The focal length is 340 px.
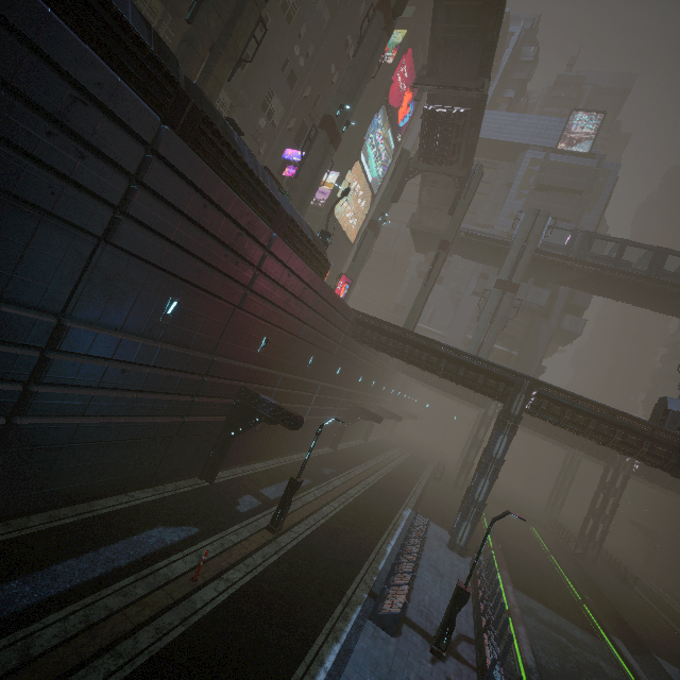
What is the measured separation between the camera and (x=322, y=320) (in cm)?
2183

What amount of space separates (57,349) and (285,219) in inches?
404

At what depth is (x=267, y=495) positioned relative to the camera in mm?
17938

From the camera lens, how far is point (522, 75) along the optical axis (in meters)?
68.8

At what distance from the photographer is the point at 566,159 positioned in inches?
1907

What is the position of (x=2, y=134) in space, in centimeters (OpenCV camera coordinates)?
(-669, -408, 674)

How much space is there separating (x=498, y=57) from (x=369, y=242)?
214 feet

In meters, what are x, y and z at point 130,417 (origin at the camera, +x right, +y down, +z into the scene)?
(-7.45, 2.74, 12.08)

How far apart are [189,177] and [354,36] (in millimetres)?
28596

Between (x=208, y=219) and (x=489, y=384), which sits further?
(x=489, y=384)

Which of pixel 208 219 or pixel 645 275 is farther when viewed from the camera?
pixel 645 275

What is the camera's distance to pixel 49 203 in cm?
777

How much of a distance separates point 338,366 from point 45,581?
69.1 ft

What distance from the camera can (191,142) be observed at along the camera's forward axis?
10898 mm

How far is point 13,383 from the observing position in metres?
8.64

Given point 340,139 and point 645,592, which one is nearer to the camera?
point 340,139

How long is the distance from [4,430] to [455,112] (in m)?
34.0

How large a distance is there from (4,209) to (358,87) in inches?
916

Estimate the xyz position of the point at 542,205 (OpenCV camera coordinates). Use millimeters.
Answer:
(28203, -18728, 47375)

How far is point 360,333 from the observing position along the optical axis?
2645 cm

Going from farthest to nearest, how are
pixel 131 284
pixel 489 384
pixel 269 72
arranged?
pixel 269 72, pixel 489 384, pixel 131 284

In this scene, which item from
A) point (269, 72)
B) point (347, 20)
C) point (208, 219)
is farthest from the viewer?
point (347, 20)

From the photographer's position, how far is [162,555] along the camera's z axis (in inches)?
429
